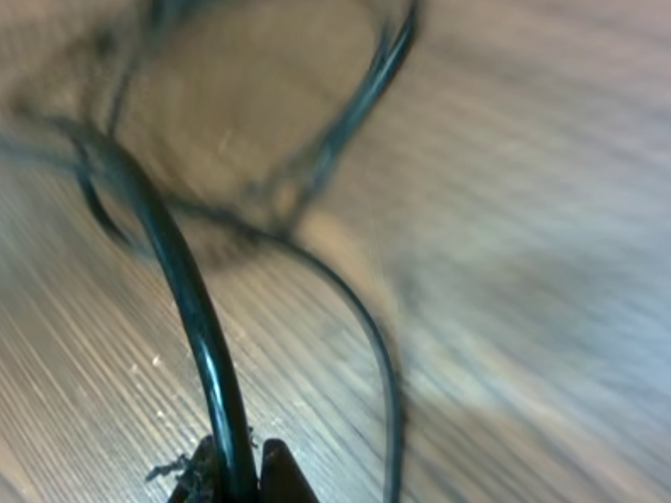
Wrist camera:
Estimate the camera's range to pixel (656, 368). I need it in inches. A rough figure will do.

roughly 6 inches

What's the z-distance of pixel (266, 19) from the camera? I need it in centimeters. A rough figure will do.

roughly 19 centimeters

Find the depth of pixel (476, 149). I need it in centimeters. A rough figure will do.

roughly 17 centimeters

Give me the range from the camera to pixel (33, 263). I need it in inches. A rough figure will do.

roughly 8 inches

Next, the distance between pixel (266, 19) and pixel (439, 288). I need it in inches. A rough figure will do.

roughly 4 inches

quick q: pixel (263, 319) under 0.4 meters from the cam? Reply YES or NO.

YES

